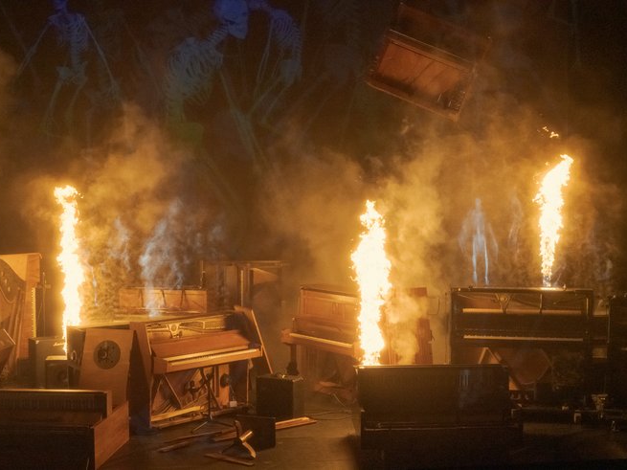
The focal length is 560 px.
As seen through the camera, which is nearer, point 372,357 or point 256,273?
point 372,357

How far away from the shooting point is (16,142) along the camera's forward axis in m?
12.6

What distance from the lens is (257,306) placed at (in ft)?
34.1

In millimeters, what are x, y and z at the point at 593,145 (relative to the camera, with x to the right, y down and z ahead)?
(5487, -1748, 11042)

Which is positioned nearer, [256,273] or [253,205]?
[256,273]

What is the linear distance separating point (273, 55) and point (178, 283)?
19.9 ft

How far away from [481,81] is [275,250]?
19.6ft

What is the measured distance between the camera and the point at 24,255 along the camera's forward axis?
9.67 m

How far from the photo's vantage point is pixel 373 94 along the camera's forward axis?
1314cm

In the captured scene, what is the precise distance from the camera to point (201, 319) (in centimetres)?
782

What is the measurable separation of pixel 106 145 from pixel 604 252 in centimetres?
1118

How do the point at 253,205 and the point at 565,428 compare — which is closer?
the point at 565,428

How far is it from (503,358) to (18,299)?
8.02 m

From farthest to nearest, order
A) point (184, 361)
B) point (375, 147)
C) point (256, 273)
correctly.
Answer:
point (375, 147) > point (256, 273) > point (184, 361)

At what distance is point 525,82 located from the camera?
457 inches

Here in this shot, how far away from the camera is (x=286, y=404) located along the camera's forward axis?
7274 millimetres

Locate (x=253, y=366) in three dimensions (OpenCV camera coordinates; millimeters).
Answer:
(-970, 2108, 8983)

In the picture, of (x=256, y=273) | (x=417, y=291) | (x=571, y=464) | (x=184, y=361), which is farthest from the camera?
(x=256, y=273)

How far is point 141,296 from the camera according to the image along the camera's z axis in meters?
10.7

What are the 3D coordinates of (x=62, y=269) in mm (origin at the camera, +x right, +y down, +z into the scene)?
(-5184, 712, 11510)

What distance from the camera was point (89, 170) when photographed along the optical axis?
13.1 metres

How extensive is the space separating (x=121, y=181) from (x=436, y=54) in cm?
801

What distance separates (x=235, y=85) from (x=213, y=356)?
852 cm
